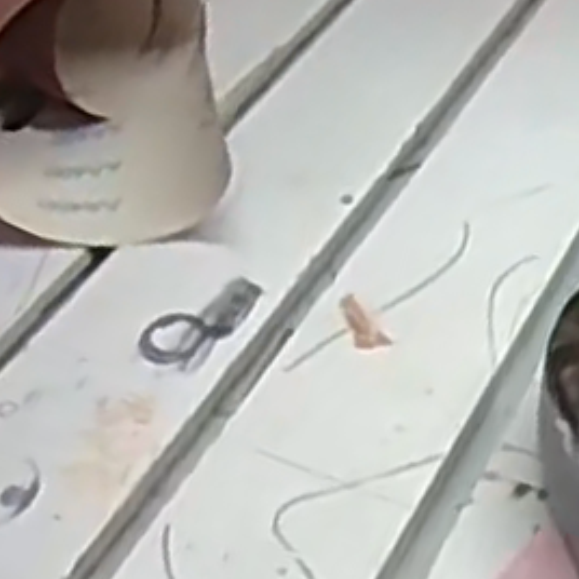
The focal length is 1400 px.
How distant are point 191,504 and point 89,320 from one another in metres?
0.117

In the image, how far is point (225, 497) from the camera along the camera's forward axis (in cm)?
54.7

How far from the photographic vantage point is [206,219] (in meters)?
0.668

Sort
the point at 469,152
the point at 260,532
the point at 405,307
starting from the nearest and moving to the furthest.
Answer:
the point at 260,532
the point at 405,307
the point at 469,152

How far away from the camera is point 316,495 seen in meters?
0.547

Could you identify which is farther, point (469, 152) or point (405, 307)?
point (469, 152)

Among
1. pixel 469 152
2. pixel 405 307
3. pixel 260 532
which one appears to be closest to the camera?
pixel 260 532

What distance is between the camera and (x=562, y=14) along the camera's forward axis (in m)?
0.815

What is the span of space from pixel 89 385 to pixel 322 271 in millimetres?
124

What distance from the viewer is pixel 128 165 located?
71.5 centimetres

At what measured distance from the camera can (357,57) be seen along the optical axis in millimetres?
781

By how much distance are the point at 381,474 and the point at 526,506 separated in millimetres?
58

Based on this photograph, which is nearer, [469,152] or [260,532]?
[260,532]

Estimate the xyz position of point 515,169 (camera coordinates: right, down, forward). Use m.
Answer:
(0.113, -0.060, 0.702)

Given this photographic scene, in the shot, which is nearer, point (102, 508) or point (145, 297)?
point (102, 508)

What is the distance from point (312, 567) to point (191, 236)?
0.202m

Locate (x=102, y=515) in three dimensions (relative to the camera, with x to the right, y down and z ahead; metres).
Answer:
(-0.072, 0.087, 0.543)

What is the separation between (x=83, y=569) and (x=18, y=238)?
204mm

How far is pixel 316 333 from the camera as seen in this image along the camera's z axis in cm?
61.5

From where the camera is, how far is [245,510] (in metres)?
0.541

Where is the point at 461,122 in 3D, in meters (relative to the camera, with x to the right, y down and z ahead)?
(0.090, -0.088, 0.735)

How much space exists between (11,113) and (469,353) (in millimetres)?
306

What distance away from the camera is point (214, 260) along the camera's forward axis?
65.3 centimetres
